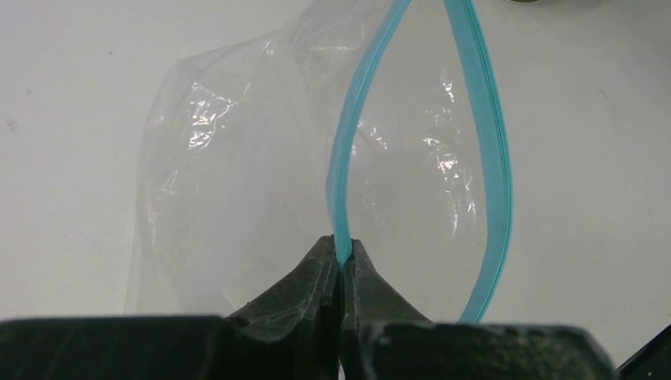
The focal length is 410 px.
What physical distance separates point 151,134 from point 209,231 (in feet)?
0.346

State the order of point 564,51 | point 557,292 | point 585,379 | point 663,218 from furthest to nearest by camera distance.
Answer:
point 564,51
point 663,218
point 557,292
point 585,379

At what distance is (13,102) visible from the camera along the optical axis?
0.368m

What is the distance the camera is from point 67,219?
1.092 ft

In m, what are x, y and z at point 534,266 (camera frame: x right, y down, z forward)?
(0.176, 0.068, 0.348)

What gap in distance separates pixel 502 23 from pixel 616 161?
0.195 meters

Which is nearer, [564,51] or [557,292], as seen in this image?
[557,292]

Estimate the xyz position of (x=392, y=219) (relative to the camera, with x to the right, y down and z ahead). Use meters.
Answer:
(0.050, 0.026, 0.352)

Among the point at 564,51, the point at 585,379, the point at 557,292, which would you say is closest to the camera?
the point at 585,379

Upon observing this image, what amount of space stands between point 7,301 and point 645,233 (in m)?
0.541

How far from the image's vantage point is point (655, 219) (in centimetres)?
37.7

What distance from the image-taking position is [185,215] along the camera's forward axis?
1.106 feet

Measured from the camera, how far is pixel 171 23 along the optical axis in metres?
0.416

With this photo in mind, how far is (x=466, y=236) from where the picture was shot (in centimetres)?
35.1

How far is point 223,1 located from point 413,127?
0.240 metres

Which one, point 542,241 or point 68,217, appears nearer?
point 68,217

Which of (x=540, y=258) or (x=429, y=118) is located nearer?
(x=540, y=258)

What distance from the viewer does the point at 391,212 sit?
35.4 cm

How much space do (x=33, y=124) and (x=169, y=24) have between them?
0.502ft

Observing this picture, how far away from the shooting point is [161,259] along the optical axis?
324mm

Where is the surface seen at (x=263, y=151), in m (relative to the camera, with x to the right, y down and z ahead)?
(-0.063, -0.033, 0.365)

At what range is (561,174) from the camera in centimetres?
38.7

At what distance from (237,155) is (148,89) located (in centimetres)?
11.0
